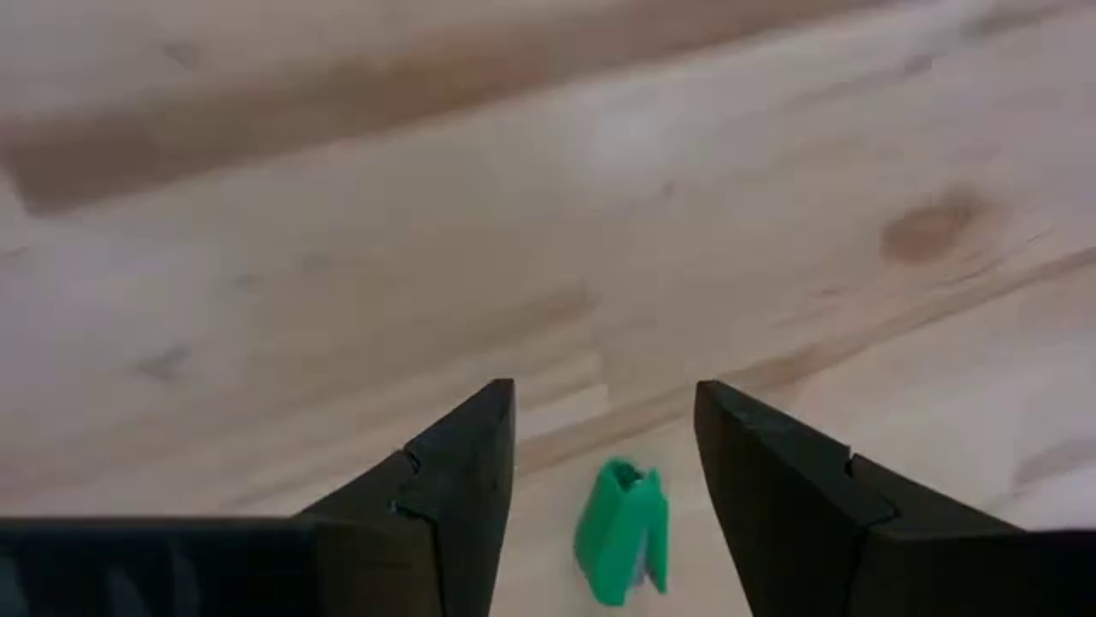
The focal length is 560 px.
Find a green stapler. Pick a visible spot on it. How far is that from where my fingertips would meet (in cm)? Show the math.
Where the fingertips would meet: pixel (603, 410), depth: about 11.0 cm
Green stapler: pixel (619, 532), depth: about 15.7 cm
Ahead = object depth - fingertip depth = 15.7 - 11.0 = 4.7 cm
Right of the fingertips: about 0.9 cm
Down from the fingertips: about 4.3 cm
Straight-line distance = sqrt(ahead^2 + right^2 + down^2) = sqrt(4.7^2 + 0.9^2 + 4.3^2) = 6.4 cm
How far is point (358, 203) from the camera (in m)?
0.13
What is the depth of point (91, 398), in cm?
12.9
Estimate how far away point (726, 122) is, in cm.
14.5
